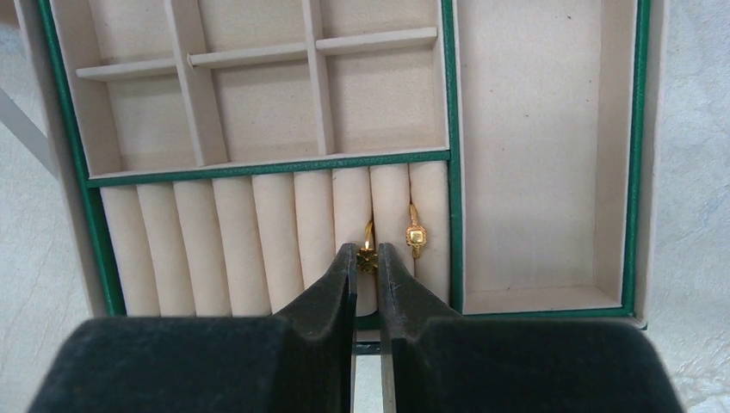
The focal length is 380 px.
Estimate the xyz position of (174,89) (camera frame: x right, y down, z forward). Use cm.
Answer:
(-8.2, -5.1, 15.4)

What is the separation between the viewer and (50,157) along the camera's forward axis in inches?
5.90

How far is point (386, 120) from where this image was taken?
5.94 inches

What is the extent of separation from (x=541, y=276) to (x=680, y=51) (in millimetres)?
130

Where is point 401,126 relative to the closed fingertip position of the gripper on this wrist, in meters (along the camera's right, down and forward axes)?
(0.014, -0.050, 0.001)

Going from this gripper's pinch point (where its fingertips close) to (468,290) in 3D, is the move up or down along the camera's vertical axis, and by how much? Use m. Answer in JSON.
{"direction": "down", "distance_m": 0.018}

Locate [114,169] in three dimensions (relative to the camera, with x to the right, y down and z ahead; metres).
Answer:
(-0.110, -0.019, 0.158)

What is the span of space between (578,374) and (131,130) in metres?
0.183

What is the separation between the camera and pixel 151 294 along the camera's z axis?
0.523ft

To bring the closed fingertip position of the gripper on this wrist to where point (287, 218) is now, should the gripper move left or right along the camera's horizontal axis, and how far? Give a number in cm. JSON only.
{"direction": "left", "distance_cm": 3.2}

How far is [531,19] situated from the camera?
5.55 inches

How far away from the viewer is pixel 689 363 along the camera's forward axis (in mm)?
207

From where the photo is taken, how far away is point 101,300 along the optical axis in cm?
15.7

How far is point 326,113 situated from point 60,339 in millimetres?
230

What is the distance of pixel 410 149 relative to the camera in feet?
0.455

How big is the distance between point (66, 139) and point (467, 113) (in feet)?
0.519

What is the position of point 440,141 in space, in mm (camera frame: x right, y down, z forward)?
(26, -27, 144)

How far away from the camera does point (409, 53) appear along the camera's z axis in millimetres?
145

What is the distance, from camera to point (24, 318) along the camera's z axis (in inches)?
9.06

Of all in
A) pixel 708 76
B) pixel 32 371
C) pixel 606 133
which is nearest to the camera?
pixel 606 133

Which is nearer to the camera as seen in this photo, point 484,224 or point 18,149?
point 484,224

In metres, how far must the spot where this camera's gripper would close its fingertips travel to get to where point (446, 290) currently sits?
0.035

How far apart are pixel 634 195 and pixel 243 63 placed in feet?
0.511

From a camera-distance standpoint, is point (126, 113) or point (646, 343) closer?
point (646, 343)

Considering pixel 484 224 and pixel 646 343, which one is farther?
pixel 484 224

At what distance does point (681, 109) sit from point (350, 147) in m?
0.165

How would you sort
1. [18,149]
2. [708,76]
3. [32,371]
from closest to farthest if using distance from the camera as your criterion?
[708,76] → [18,149] → [32,371]
